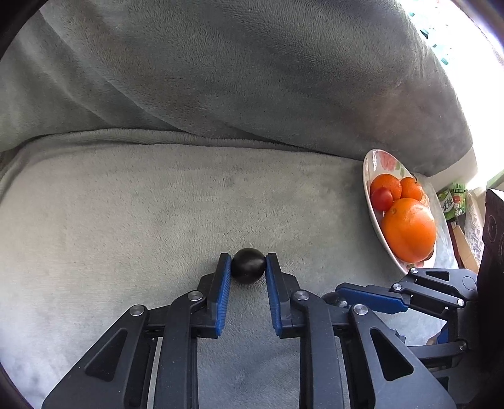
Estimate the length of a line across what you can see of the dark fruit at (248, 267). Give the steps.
Actual size ≈ 2.3 cm
Endpoints: (248, 247), (248, 284)
Size in the image = 284 - 247 = 37 px
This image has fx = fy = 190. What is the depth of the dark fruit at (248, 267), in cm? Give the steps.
Depth = focal length · actual size / size in the image = 190 · 2.3 / 37 = 11.8 cm
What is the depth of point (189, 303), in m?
0.073
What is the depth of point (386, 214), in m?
0.166
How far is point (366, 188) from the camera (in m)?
0.163
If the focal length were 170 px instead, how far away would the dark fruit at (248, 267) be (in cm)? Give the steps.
Depth = focal length · actual size / size in the image = 170 · 2.3 / 37 = 10.6 cm
